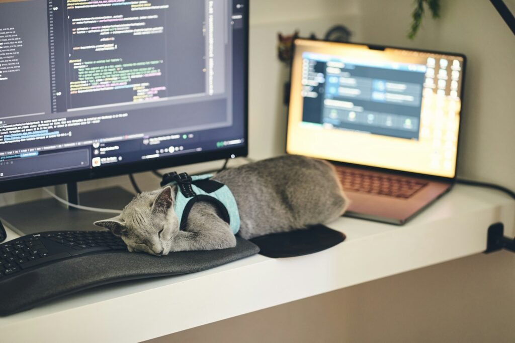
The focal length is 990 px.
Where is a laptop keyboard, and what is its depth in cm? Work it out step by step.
Location: (380, 184)
Endpoints: (340, 178), (420, 189)
Size in the image = sqrt((420 - 340)^2 + (189 - 178)^2) = 81 px
Actual size ≈ 14.1 cm
Depth = focal length * actual size / size in the image = 990 * 14.1 / 81 = 172.3 cm
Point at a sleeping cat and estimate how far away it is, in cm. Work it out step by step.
Location: (253, 198)
Endpoints: (94, 223), (340, 186)
Size in the image = sqrt((340 - 94)^2 + (223 - 186)^2) = 249 px
Actual size ≈ 38.4 cm
Depth = focal length * actual size / size in the image = 990 * 38.4 / 249 = 152.7 cm
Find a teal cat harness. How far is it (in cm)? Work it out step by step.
Location: (201, 194)
Endpoints: (163, 179), (239, 214)
Size in the image = sqrt((239 - 163)^2 + (214 - 179)^2) = 84 px
Actual size ≈ 12.6 cm
Depth = focal length * actual size / size in the image = 990 * 12.6 / 84 = 148.5 cm
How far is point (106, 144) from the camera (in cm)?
154.5
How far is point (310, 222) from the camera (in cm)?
156.3
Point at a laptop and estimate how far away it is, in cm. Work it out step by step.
Location: (377, 122)
Endpoints: (298, 38), (447, 191)
Size in the image = sqrt((447 - 298)^2 + (191 - 38)^2) = 214 px
Actual size ≈ 37.7 cm
Depth = focal length * actual size / size in the image = 990 * 37.7 / 214 = 174.4 cm
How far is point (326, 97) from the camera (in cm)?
179.6
